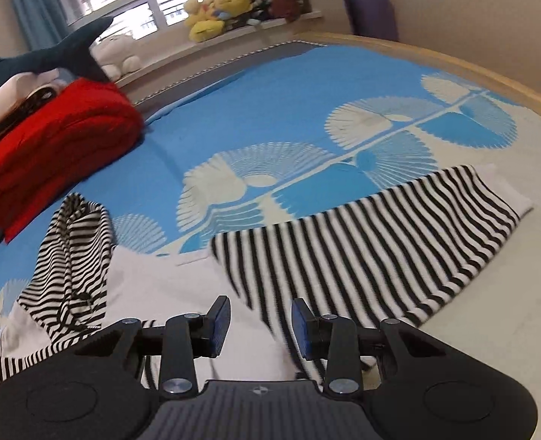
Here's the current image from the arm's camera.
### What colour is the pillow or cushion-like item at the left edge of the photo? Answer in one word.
Red

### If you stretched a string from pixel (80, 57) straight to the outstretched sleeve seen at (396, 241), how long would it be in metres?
~0.961 metres

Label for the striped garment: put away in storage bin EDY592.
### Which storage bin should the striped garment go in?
Bin EDY592

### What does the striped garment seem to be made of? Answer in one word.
Fabric

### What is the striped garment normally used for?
It is normally worn on the upper body as clothing.

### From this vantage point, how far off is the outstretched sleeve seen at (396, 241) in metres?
The camera is 0.291 metres from the outstretched sleeve seen at (396, 241).

